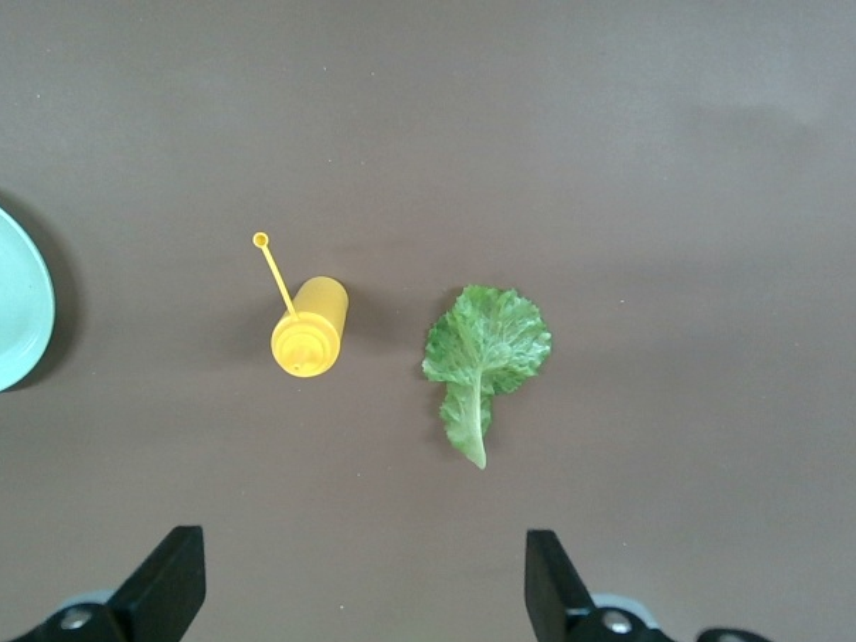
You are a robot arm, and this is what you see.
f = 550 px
To tow the lettuce farther from the yellow squeeze bottle seen at (306, 339), which way should the robot drag it, left or right? right
Suppose a hand presses on the camera-view left side of the yellow squeeze bottle seen at (306, 339) and shoves it sideways; will the yellow squeeze bottle seen at (306, 339) go toward the gripper or away from the gripper? toward the gripper
